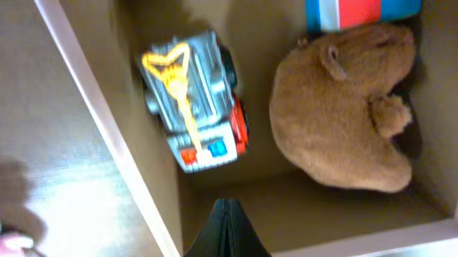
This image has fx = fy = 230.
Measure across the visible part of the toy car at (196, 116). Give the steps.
Physical size: about 7.8 cm
Edges: (180, 40), (208, 167)
Size in pixels = sqrt((208 - 180)^2 + (167 - 40)^2) = 130 px
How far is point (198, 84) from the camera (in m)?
0.131
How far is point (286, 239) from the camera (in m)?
0.168
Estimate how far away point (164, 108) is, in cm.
13.3
